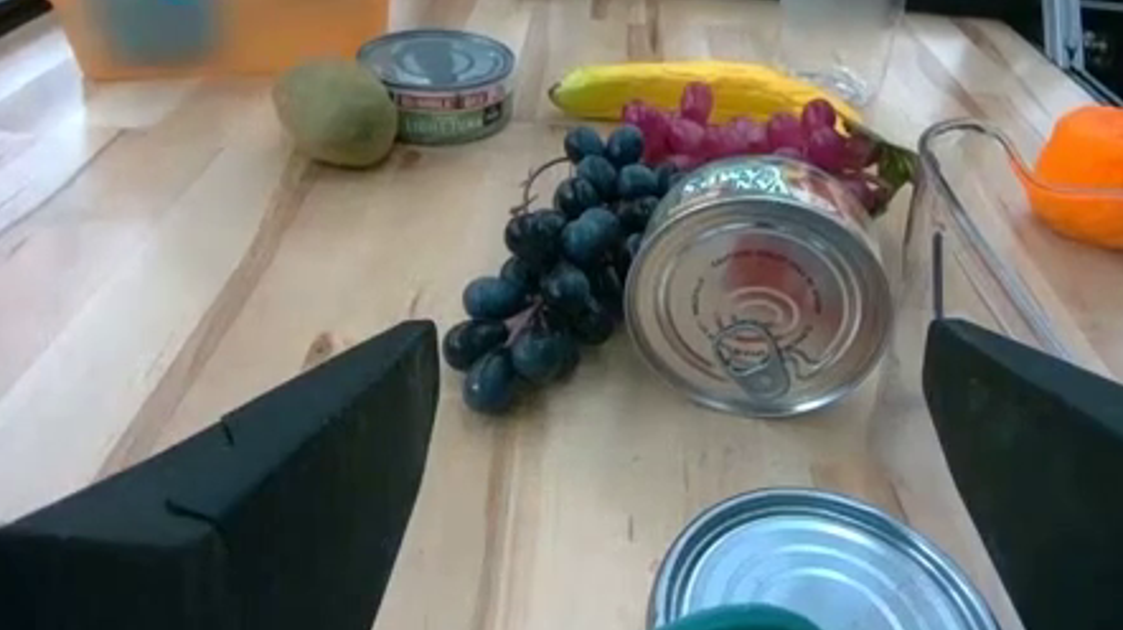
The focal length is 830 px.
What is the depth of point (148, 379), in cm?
27.3
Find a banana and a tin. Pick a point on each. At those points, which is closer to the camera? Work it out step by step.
Banana: pixel (753, 92), depth ≈ 45.7 cm
Tin: pixel (760, 288), depth ≈ 26.2 cm
Compare the depths: 26.2 < 45.7
Answer: tin
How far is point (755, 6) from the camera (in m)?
0.685
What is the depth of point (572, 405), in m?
0.281
